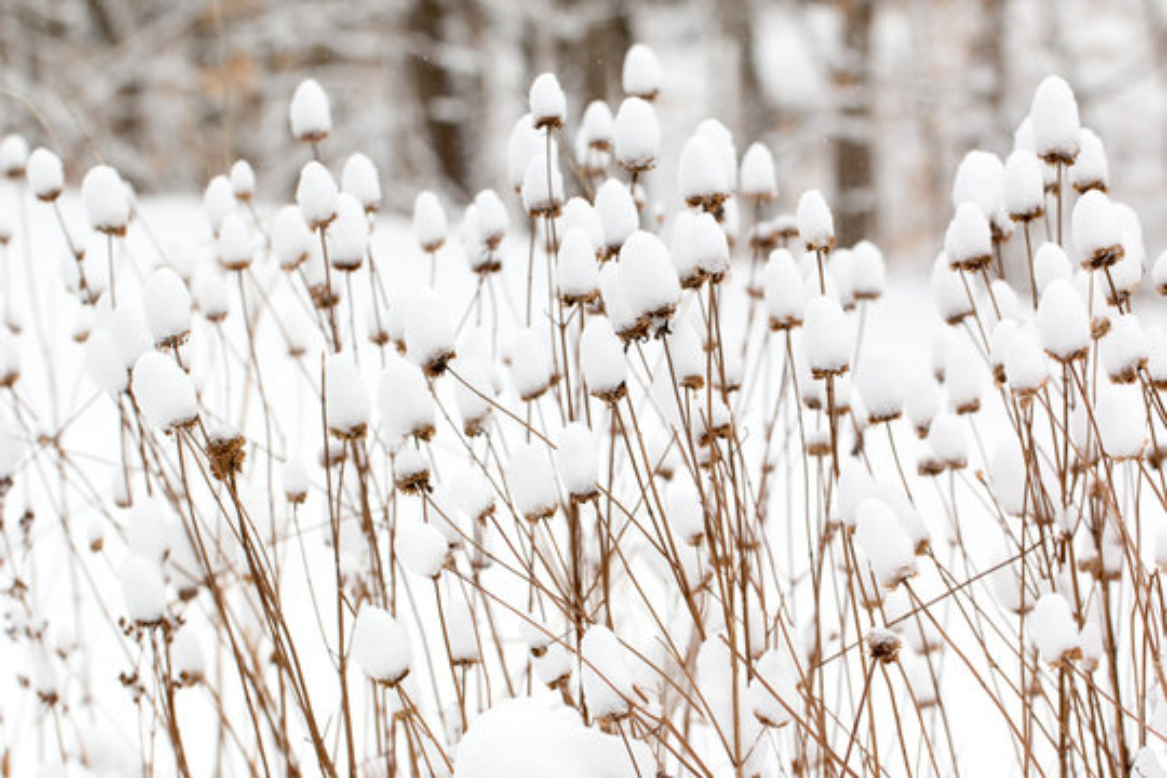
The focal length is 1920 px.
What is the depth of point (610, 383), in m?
1.078
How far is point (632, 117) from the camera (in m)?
1.237
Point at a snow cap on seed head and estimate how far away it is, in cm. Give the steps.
Location: (1055, 122)
Opposite edges: (1051, 76), (1060, 163)
Size in pixels = √((1060 - 1051)² + (163 - 76)²) = 87 px
Real size ≈ 5.5 cm
Depth = focal length · real size / size in pixels = 1920 · 5.5 / 87 = 121.4 cm
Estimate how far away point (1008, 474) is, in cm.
119.6
